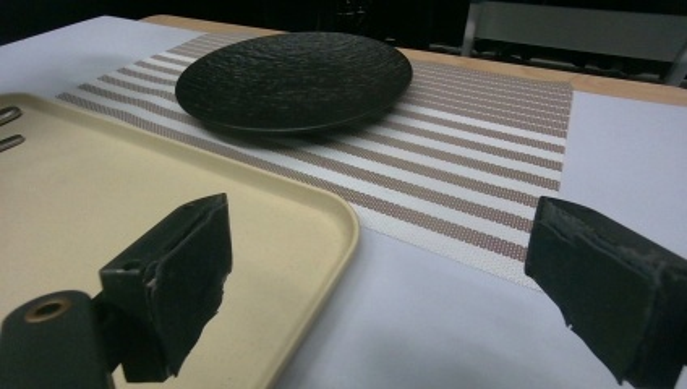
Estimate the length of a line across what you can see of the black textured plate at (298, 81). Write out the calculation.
True size ≈ 20.0 cm
Edges: (179, 82), (409, 82)
Apparent size = 409 - 179 = 230 px
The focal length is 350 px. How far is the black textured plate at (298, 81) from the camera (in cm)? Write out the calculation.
Distance from the camera = focal length · true size / apparent size = 350 · 20.0 / 230 = 30.4 cm
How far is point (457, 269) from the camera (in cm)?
18.0
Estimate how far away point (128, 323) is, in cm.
6.0
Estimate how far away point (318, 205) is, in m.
0.21
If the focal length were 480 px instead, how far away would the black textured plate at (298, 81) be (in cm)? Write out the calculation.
Distance from the camera = focal length · true size / apparent size = 480 · 20.0 / 230 = 41.7 cm
